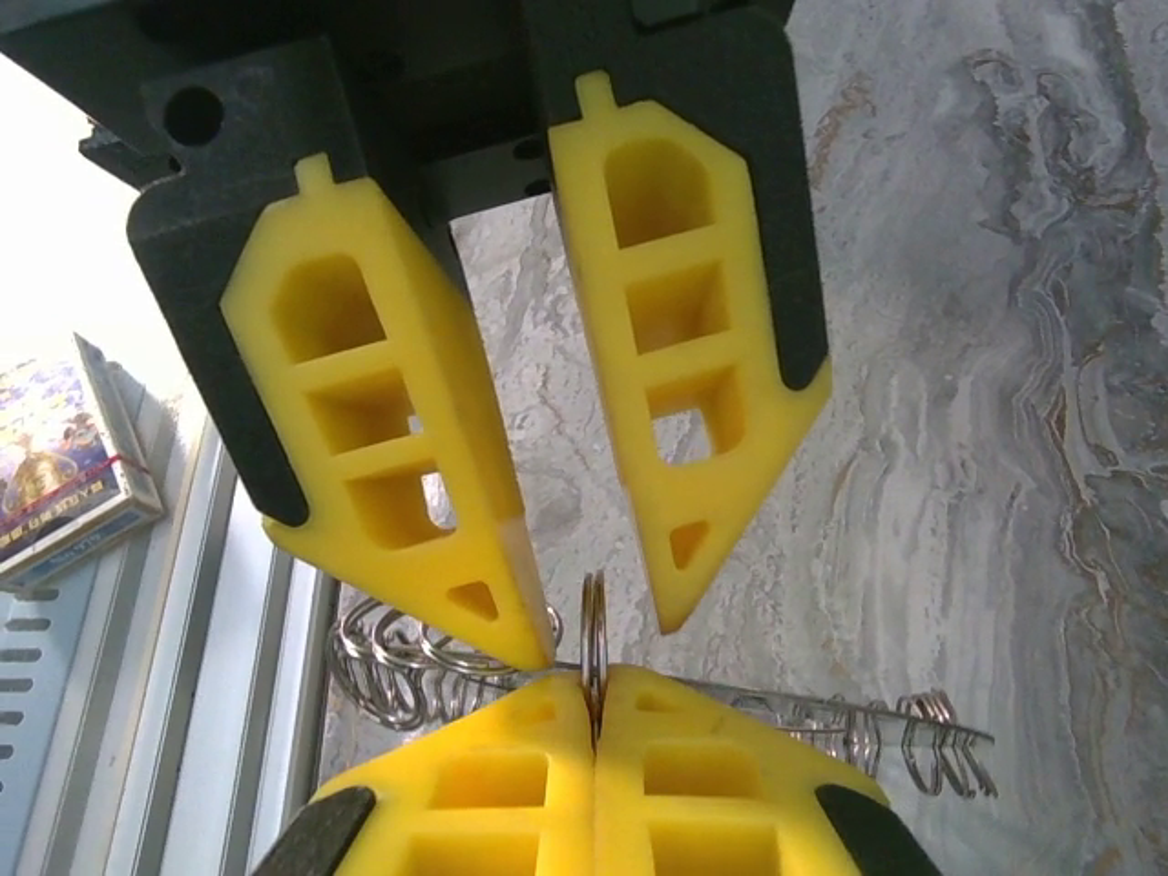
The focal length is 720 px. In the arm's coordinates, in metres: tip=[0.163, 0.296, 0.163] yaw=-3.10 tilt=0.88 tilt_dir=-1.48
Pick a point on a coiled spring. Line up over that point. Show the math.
Coiled spring: at (415, 679)
Spot straight below the gripper: (625, 742)
Error right in the picture ≈ -0.068 m
Error up in the picture ≈ 0.020 m
Picture right, in the arm's axes = (cos(yaw), sin(yaw)) = (cos(-3.10), sin(-3.10)) = (-0.999, -0.042)
Picture up, in the arm's axes = (-sin(yaw), cos(yaw)) = (0.042, -0.999)
Move = error right × picture right + error up × picture up = -0.068 × (-0.999, -0.042) + 0.020 × (0.042, -0.999) = (0.069, -0.017) m
Target = tip + move = (0.163, 0.296) + (0.069, -0.017) = (0.232, 0.279) m
Length of the move = √(0.069² + (-0.017)²) = 0.071 m
Already lined up (within 0.02 m)? 0.071 ≥ 0.02, so no
